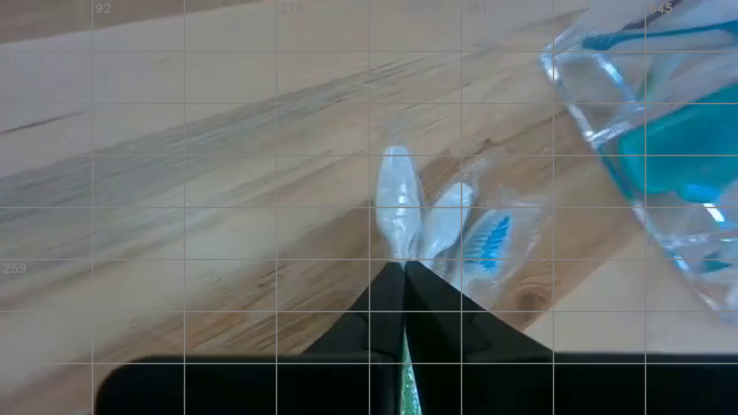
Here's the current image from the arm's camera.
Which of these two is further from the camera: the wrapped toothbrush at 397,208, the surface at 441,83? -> The surface at 441,83.
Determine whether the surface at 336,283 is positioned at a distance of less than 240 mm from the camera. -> Yes.
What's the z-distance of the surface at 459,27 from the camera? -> 195 mm.
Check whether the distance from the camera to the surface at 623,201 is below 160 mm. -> No.
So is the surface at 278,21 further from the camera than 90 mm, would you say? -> Yes.
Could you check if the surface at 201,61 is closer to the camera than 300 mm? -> Yes.
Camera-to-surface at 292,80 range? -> 152 mm.
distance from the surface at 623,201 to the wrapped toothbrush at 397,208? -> 140 mm.
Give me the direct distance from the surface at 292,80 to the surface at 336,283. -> 84 mm.
